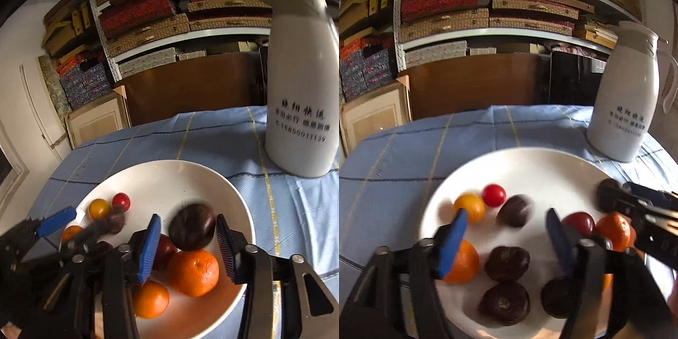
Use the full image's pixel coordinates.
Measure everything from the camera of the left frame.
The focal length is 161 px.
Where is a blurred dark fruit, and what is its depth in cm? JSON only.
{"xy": [191, 226], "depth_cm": 11.5}
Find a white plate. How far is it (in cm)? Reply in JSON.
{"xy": [161, 172], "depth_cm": 24.7}
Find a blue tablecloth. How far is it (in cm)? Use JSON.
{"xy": [318, 208], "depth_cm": 16.4}
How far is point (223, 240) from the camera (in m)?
0.093
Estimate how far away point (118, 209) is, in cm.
18.9
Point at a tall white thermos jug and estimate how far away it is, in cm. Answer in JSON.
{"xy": [305, 104], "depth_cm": 14.3}
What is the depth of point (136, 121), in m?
1.028
